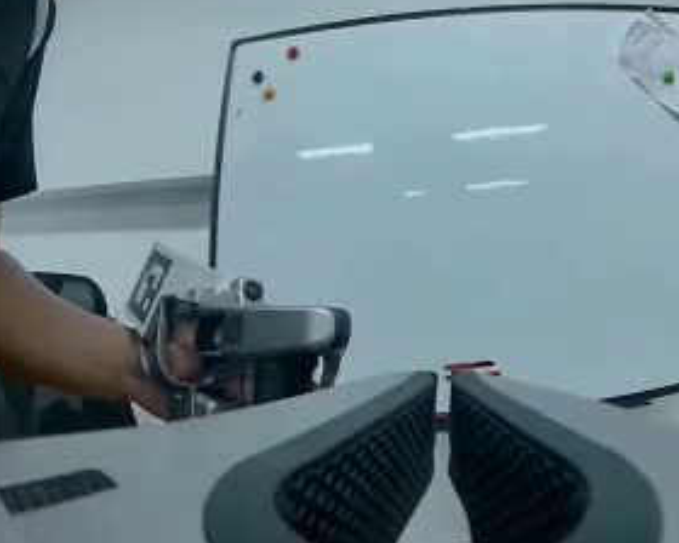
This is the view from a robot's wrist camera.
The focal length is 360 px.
Question: does the whiteboard at (478,202) sit further than 30 centimetres away from the lens
True or false?
Answer: true

Question: How far does the camera sit from the spot at (478,233)? Tell me briefly.
Answer: The depth is 65.4 centimetres.

Question: Is the spot at (294,107) more than 30 centimetres from where the picture was taken? True or false?
Answer: true

Question: Please report the distance between the lens and the spot at (158,410). Tell me briefly.
Answer: I'd say 30.4 centimetres.

Question: Estimate how far from the lens the spot at (554,129) is. Tell me briefly.
Answer: About 60.1 centimetres.

Question: depth from camera for the spot at (287,231)
Tell me briefly.
Answer: Estimated at 77.3 centimetres.

